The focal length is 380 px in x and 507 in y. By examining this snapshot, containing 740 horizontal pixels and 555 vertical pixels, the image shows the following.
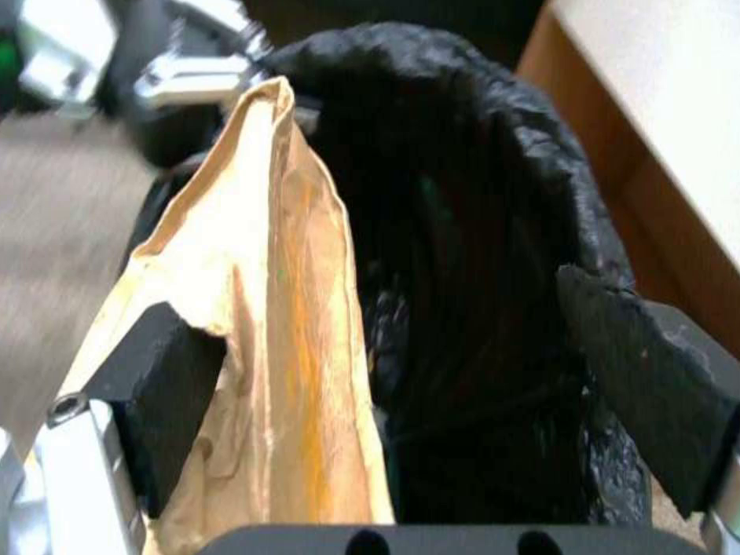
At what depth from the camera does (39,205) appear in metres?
0.51

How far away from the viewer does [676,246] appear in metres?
0.59

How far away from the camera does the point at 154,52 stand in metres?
0.18

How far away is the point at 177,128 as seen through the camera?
0.19m

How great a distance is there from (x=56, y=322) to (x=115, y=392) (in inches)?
18.81

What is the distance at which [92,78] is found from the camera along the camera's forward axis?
0.594 feet

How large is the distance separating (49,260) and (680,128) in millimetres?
668

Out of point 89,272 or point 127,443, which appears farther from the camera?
point 89,272

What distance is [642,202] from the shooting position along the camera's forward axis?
645 mm

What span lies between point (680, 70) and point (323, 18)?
0.52 metres

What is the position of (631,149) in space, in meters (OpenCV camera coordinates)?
(0.451, -0.166, 0.655)

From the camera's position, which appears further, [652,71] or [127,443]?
[652,71]

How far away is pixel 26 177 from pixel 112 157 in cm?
10.2

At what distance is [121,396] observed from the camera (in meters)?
0.07

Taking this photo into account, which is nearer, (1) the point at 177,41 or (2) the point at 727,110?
(1) the point at 177,41

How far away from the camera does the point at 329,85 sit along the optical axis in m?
0.20

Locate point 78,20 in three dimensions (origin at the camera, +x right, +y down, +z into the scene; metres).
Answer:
(-0.134, -0.088, 0.176)

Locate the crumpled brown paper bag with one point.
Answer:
[261, 331]
